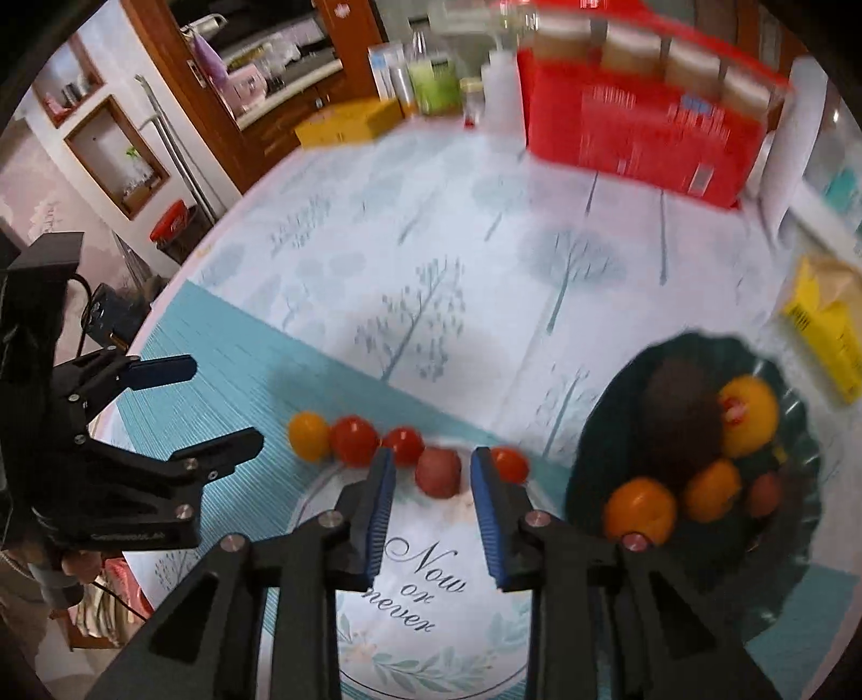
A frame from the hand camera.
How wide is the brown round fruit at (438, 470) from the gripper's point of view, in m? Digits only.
0.026

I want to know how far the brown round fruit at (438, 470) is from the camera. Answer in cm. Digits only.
17.8

